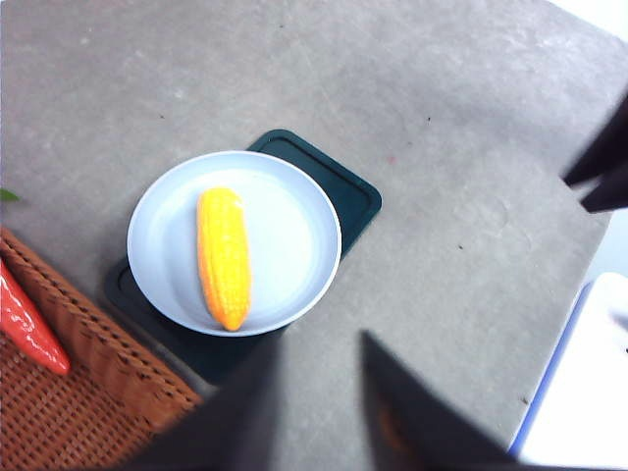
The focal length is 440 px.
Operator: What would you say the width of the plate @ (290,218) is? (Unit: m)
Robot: 0.201 meters
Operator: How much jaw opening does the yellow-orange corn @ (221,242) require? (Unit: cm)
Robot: 4.6 centimeters
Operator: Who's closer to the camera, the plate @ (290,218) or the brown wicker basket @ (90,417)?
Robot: the brown wicker basket
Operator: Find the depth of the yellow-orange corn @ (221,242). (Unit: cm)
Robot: 41.5 centimeters
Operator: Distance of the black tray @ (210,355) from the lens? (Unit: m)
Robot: 0.402 meters
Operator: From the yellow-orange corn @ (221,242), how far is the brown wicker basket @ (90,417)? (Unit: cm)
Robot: 17.6 centimeters
